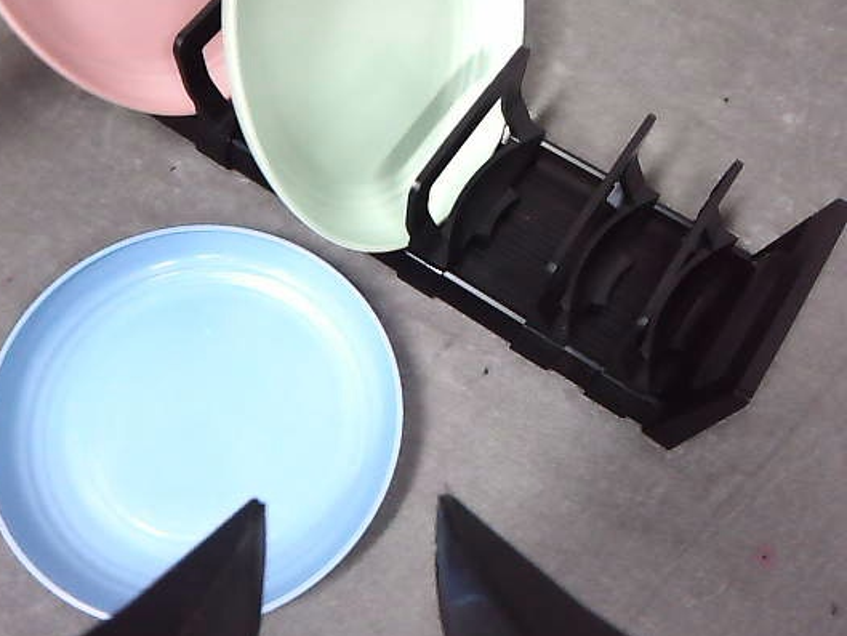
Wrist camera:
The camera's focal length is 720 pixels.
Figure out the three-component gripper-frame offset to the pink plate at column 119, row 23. 124 mm left, 94 mm up and 329 mm forward
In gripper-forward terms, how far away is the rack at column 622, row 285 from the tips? 279 mm
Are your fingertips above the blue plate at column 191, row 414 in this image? no
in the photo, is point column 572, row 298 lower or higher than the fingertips higher
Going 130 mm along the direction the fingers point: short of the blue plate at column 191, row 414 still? yes
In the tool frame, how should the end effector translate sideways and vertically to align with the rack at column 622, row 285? 150 mm right and 40 mm down
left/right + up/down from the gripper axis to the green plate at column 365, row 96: 9 mm right and 58 mm up
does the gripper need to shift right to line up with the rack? yes
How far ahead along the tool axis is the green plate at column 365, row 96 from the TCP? 293 mm
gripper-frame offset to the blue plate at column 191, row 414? 81 mm left, 94 mm down and 230 mm forward
